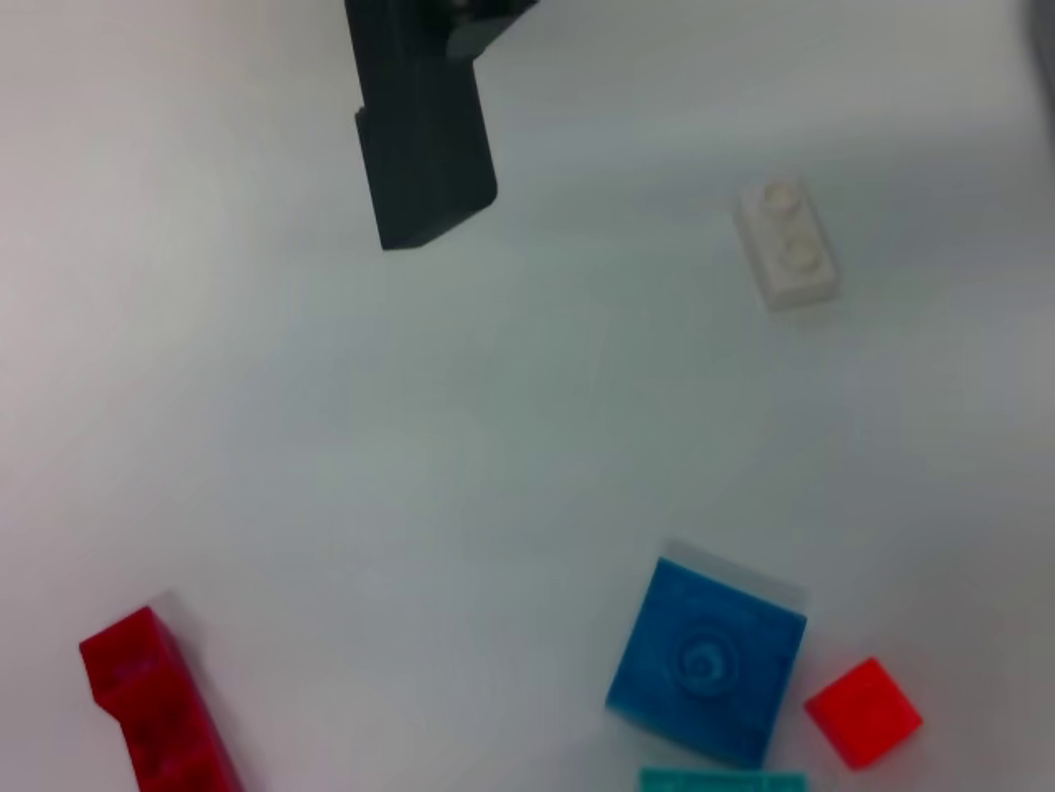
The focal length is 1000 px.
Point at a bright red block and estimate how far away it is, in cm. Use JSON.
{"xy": [862, 713], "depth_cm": 19.7}
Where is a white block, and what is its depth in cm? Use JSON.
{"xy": [782, 235], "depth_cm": 24.7}
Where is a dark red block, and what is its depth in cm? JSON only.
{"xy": [140, 683], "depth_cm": 20.1}
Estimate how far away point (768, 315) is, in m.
0.244
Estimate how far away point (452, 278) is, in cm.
25.0
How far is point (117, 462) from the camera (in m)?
0.230
